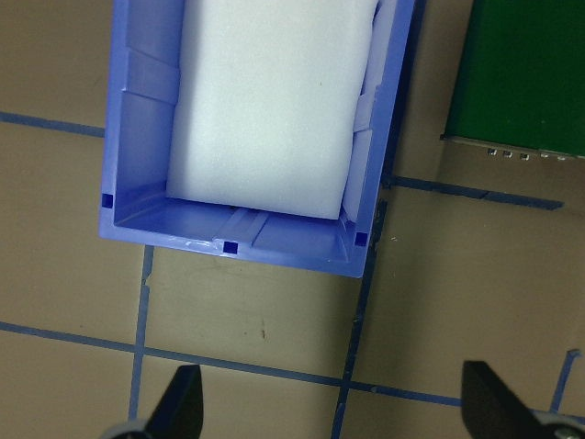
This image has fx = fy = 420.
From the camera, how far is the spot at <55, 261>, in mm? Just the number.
475

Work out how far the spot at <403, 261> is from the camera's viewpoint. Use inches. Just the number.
17.8

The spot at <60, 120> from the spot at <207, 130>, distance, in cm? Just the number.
16.7

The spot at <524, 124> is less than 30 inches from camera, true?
Yep

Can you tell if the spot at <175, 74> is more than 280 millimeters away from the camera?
Yep

